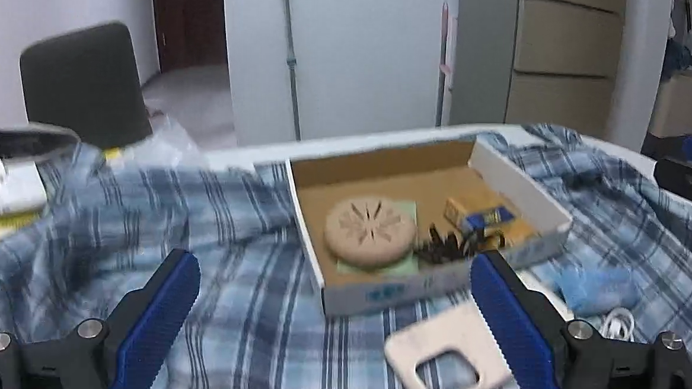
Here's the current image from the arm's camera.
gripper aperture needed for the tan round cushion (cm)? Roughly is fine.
Around 8 centimeters across.
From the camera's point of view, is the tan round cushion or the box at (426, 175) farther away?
The farther one is the box.
